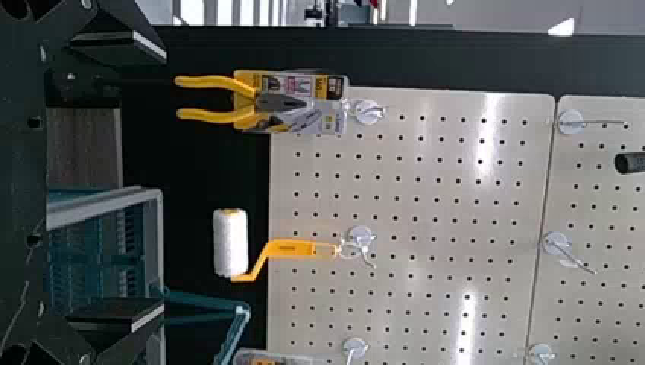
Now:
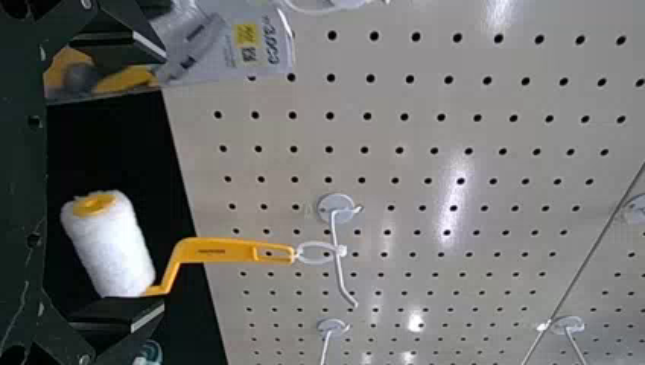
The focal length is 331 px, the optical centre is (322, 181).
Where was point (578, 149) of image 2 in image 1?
[501, 201]
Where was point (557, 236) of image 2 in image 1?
[506, 264]
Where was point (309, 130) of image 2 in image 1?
[345, 185]
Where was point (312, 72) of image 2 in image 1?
[349, 153]
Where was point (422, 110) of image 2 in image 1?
[407, 175]
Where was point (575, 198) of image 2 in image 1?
[510, 234]
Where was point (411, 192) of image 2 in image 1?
[406, 225]
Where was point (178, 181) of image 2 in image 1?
[262, 218]
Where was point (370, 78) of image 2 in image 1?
[378, 157]
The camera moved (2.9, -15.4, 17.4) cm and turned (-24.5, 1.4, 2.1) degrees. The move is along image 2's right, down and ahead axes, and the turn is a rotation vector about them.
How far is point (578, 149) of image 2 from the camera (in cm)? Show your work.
Match in image 1: (501, 201)
Lens distortion: small
With the camera's turn undone = (501, 201) rotated by (24.5, -1.4, -2.1) degrees = (501, 47)
Parallax in y = 47 - 149 = -102 px
Pixels from centre = 47 - 181 = -134 px
Depth = (focal length × move down - pixels from centre × move ahead) / parallax = (331 × (-15.4) - (-134) × 17.4) / (-102) = (-5097.4 - (-2331.6)) / (-102) = -2765.8 / (-102) = 27.1 cm
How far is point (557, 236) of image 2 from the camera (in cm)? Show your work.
Match in image 1: (506, 264)
Lens distortion: small
With the camera's turn undone = (506, 264) rotated by (24.5, -1.4, -2.1) degrees = (494, 113)
Parallax in y = 113 - 236 = -123 px
Pixels from centre = 113 - 181 = -68 px
Depth = (focal length × move down - pixels from centre × move ahead) / parallax = (331 × (-15.4) - (-68) × 17.4) / (-123) = (-5097.4 - (-1183.2)) / (-123) = -3914.2 / (-123) = 31.8 cm
